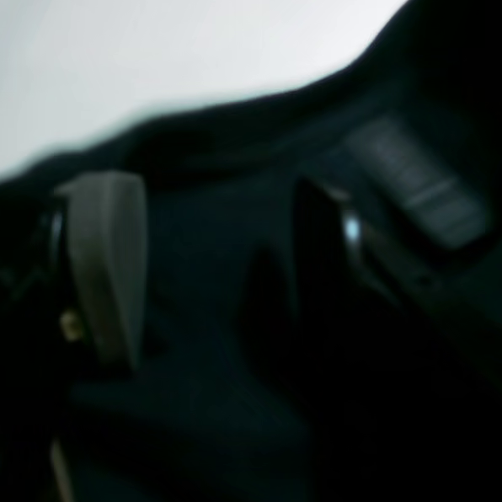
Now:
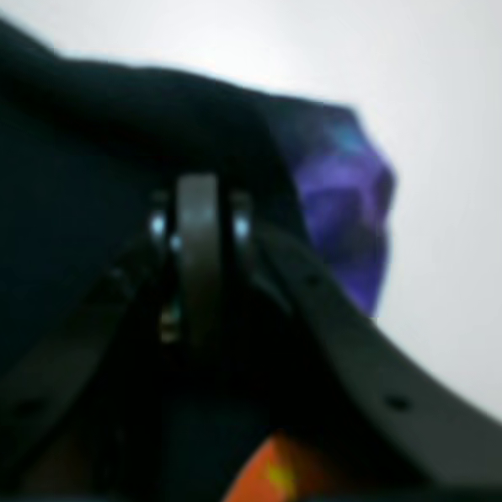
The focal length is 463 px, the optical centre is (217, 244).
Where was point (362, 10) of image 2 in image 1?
out of view
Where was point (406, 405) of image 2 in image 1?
on the gripper
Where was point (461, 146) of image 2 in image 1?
out of view
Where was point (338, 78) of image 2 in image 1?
out of view
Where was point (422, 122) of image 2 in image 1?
out of view
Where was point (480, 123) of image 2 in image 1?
out of view
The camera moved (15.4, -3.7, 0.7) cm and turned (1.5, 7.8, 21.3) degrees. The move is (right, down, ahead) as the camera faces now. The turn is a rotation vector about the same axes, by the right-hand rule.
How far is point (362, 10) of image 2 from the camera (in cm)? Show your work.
Same point in image 1: out of view, so can't triangulate
Estimated depth ≈ 19.1 cm
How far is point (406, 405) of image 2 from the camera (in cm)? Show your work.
Same point in image 1: it moves with the camera, so can't triangulate
Estimated depth ≈ 5.7 cm
